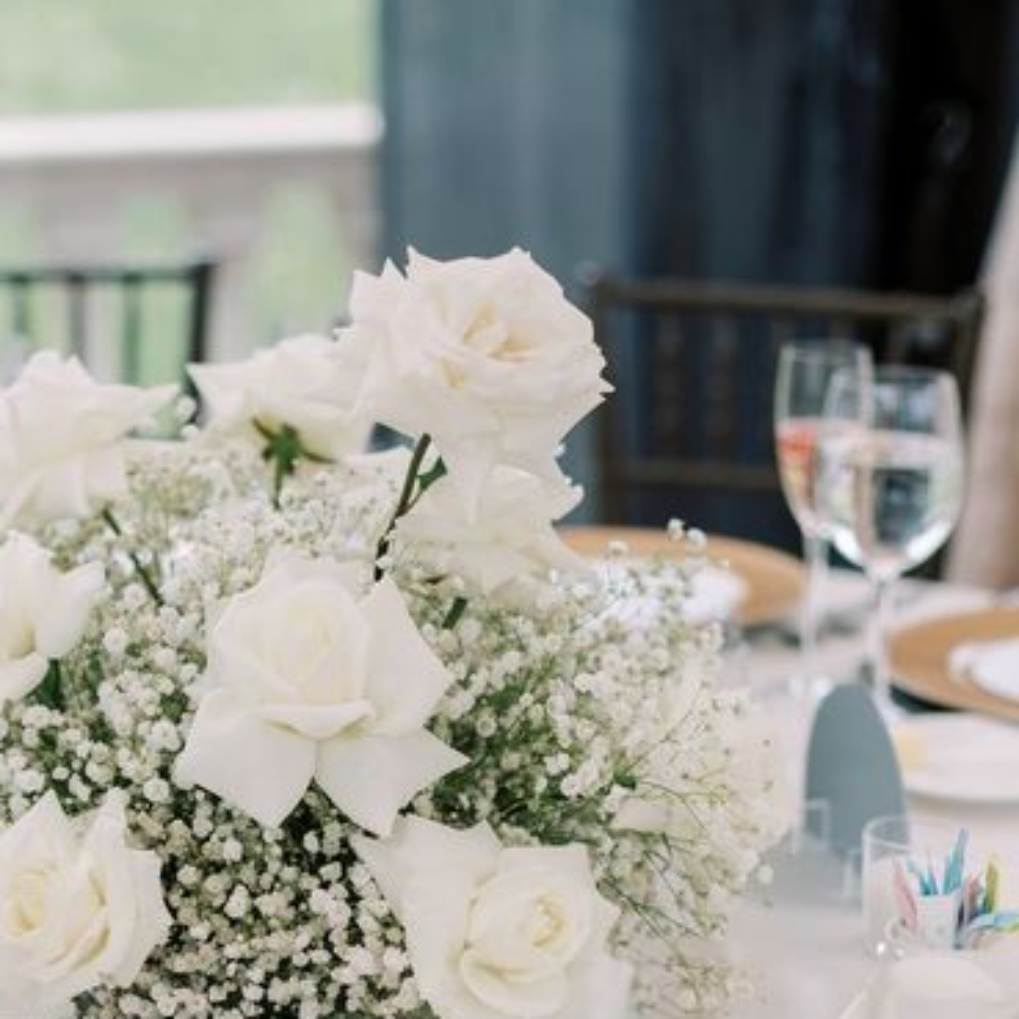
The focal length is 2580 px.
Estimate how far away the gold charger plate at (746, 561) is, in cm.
223.8
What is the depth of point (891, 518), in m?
1.847
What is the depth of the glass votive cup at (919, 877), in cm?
141.6
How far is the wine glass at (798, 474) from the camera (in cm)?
199.6
